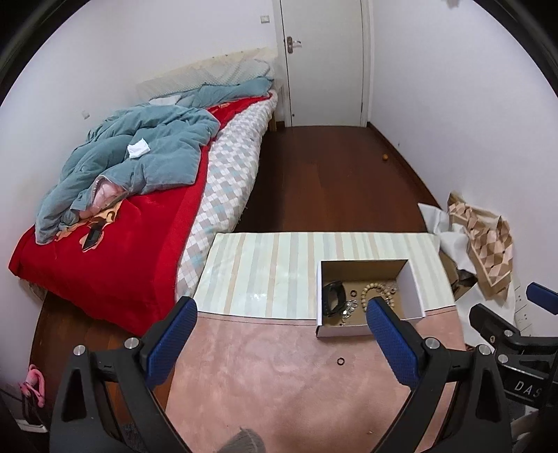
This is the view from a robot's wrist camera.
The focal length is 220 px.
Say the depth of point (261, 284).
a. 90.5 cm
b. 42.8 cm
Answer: b
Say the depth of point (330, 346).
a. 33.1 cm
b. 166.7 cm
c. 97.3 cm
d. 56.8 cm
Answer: a
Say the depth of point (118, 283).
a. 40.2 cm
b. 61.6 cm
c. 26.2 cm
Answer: a
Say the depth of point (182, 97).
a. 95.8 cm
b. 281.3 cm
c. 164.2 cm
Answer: c
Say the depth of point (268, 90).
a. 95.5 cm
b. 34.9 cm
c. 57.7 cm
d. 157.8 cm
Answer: d
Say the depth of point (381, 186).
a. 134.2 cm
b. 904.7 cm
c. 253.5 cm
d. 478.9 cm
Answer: a
